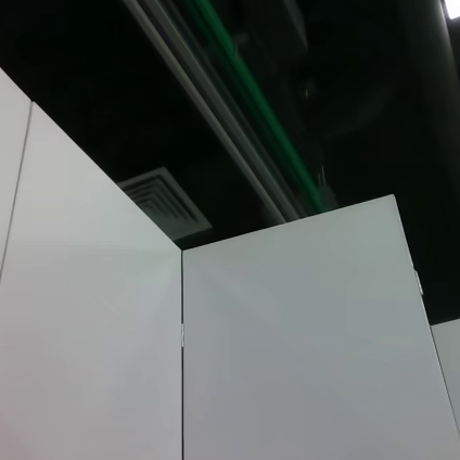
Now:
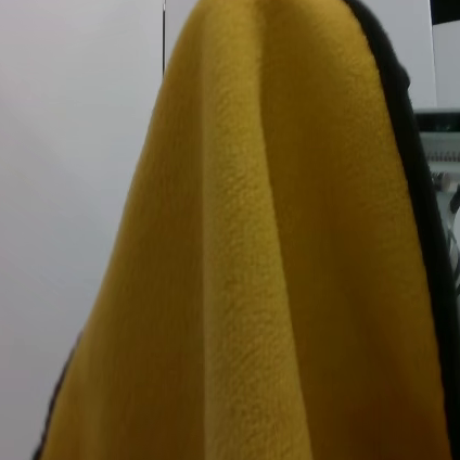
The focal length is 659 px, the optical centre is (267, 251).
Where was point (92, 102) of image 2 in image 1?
[112, 450]
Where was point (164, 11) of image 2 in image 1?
[180, 345]
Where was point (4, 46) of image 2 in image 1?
[32, 412]
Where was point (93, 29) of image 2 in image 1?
[115, 377]
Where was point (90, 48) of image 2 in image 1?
[112, 396]
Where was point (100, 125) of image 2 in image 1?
out of view
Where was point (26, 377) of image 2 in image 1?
out of view
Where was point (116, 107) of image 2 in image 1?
[135, 451]
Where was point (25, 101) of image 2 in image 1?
out of view
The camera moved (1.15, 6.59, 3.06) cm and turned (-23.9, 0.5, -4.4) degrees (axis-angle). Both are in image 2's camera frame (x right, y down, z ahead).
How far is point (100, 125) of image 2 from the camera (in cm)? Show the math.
Same point in image 1: out of view, so can't triangulate
Depth by eye: about 88.1 cm
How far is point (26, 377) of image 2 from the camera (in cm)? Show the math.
Same point in image 1: out of view, so can't triangulate
Depth by eye: about 65.6 cm
